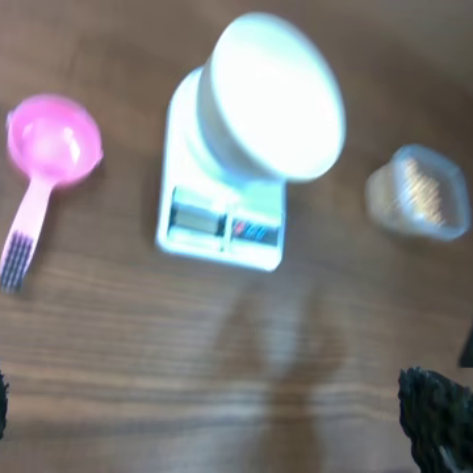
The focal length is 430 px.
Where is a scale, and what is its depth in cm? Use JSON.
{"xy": [245, 146], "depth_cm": 37.1}
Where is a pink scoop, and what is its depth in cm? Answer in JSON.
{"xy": [55, 150], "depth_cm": 37.1}
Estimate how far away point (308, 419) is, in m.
0.477
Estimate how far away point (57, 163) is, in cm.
37.0
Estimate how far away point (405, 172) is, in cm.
56.3
